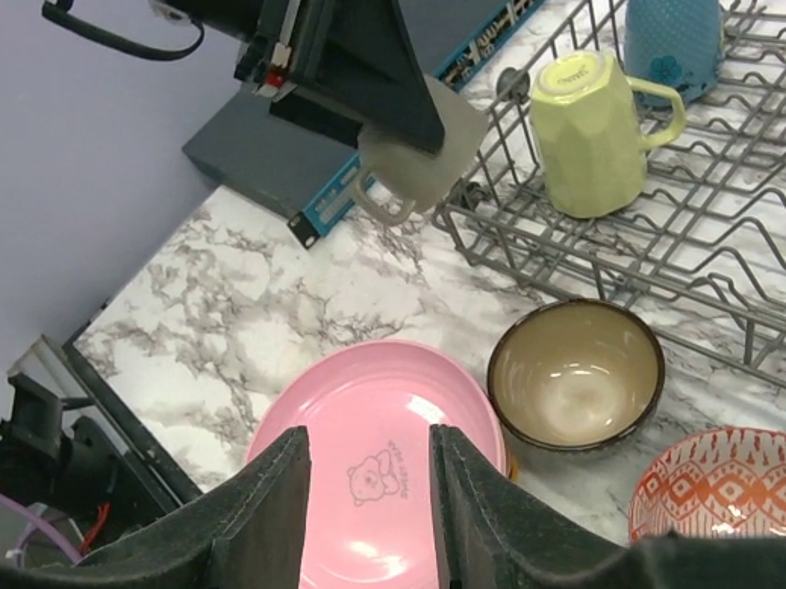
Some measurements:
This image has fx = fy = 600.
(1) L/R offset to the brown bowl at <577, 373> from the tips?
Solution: From here, 140 mm to the right.
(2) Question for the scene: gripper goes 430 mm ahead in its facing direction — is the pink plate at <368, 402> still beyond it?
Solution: no
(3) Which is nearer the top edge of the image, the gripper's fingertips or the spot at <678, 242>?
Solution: The spot at <678, 242> is closer to the top edge than the gripper's fingertips.
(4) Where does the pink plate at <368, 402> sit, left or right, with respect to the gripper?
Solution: For the pink plate at <368, 402>, it's left.
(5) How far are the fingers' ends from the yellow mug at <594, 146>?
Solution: The yellow mug at <594, 146> is 379 mm away.
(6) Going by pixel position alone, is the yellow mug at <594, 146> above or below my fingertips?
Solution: The yellow mug at <594, 146> appears above the fingertips in the image.
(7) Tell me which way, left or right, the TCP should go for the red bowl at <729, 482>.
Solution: Should be right.
